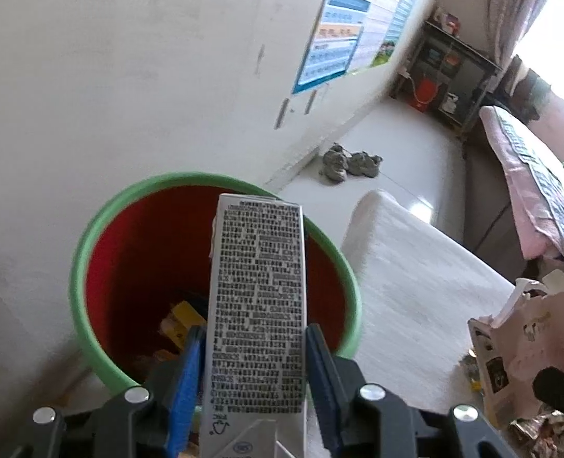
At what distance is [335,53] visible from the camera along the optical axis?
0.790 m

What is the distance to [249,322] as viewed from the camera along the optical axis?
11.0 cm

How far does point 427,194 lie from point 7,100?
4.983ft

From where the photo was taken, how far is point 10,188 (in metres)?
0.223

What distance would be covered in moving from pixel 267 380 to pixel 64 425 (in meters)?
0.068

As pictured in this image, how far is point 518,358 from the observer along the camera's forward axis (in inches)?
5.15

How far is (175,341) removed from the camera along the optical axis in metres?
0.370

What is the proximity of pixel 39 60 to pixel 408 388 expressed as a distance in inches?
17.20

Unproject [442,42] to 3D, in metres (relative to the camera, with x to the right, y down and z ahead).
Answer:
(1.322, -1.526, 2.040)

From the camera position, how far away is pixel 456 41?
76.70 inches

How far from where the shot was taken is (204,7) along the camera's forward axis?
1.027 ft

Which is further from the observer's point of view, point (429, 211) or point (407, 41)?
point (407, 41)

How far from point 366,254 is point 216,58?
0.332m

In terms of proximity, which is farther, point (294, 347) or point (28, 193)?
point (28, 193)

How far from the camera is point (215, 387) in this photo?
0.097m

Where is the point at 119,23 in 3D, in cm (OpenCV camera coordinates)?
(-15.0, -20.4, 23.3)

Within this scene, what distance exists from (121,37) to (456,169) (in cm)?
195.9

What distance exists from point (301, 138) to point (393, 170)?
0.624 m

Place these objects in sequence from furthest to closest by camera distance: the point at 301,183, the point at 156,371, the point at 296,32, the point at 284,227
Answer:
the point at 301,183 → the point at 296,32 → the point at 284,227 → the point at 156,371

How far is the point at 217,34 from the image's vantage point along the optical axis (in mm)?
369

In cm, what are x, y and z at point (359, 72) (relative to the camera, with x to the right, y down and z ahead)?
(31.5, -62.2, 113.7)

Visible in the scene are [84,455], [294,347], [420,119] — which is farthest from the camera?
[420,119]

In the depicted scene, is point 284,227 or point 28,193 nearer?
point 284,227
